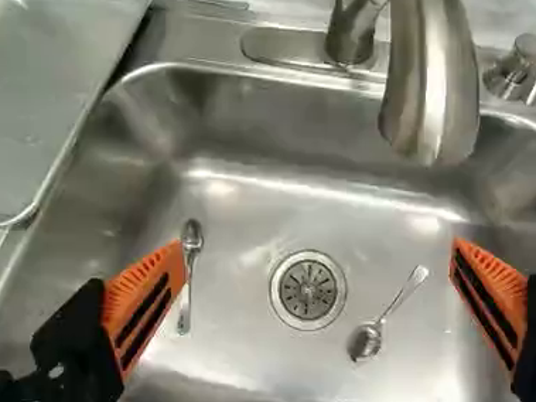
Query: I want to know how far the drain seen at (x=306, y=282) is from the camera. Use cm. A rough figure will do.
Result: 52 centimetres
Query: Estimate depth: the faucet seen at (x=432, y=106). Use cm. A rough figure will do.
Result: 16 centimetres
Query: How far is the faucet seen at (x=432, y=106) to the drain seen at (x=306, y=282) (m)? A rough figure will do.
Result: 0.41 metres
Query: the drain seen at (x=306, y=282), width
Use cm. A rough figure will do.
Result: 11 centimetres
